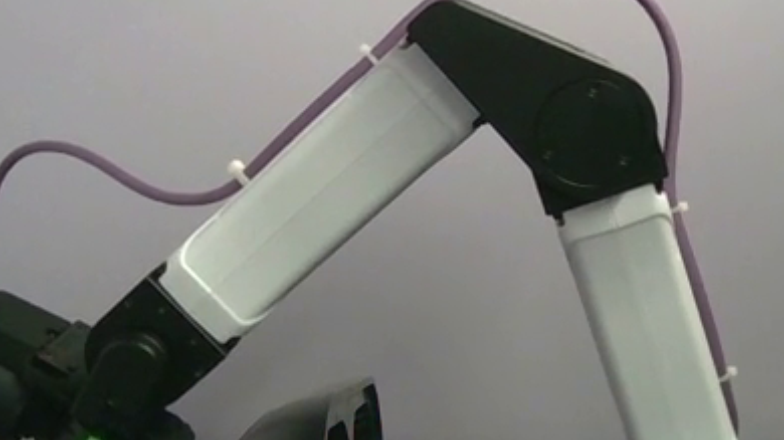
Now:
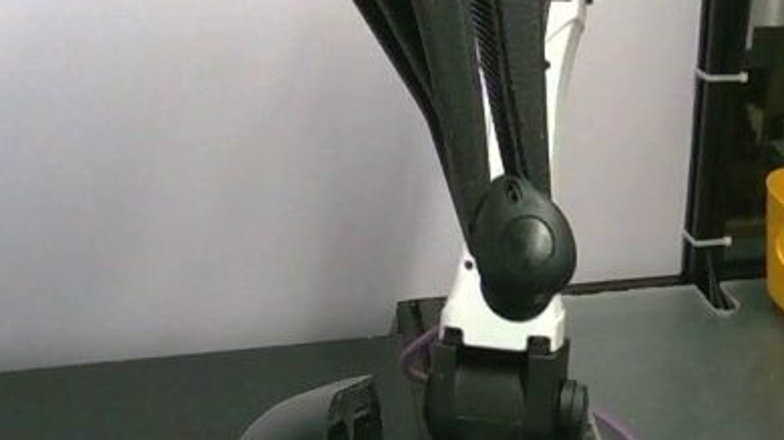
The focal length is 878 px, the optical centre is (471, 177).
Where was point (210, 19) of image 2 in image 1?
[487, 162]
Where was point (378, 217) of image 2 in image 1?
hidden
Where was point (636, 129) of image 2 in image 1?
out of view
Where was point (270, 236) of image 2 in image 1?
[522, 367]
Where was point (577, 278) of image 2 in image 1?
out of view
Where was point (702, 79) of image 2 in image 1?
out of view
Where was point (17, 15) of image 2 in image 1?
hidden
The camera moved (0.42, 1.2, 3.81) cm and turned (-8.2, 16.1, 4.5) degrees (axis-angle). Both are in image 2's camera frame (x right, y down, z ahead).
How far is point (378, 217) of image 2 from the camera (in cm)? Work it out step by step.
In image 1: hidden, so can't triangulate
Depth by eye ≈ 79.9 cm
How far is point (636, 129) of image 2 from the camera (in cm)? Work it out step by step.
In image 1: out of view, so can't triangulate
Depth by eye ≈ 80.8 cm
